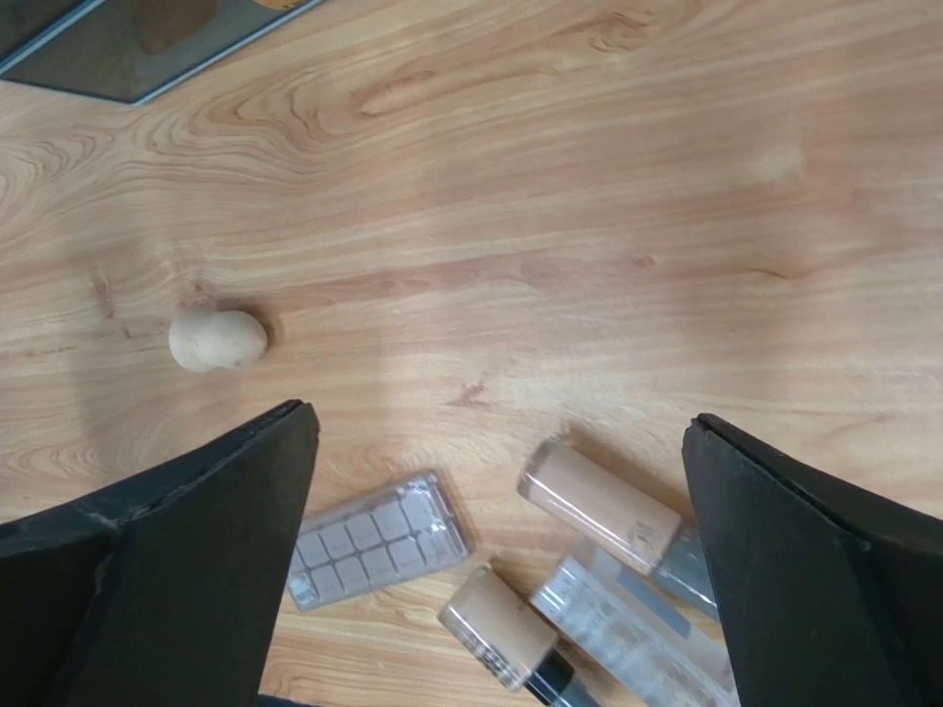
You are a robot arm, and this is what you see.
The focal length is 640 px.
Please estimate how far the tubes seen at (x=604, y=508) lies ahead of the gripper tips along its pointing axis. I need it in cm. 4.3cm
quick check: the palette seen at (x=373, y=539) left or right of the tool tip Left
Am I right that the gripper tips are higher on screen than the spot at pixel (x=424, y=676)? Yes
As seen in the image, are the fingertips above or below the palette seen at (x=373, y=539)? Above
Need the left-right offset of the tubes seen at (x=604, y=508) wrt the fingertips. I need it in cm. 4.6cm to the right
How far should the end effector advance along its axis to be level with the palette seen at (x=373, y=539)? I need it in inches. 2.5in
